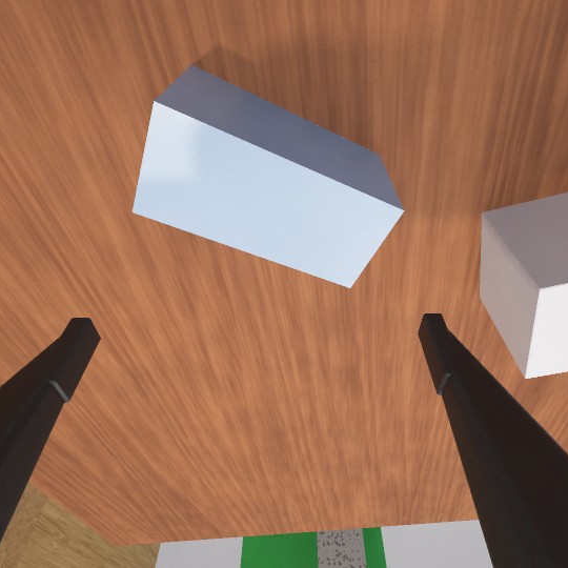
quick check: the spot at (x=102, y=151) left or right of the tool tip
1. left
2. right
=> 1
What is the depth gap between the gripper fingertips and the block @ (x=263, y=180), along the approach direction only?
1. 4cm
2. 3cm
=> 1
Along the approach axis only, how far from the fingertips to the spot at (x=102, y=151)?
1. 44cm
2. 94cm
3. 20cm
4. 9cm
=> 4
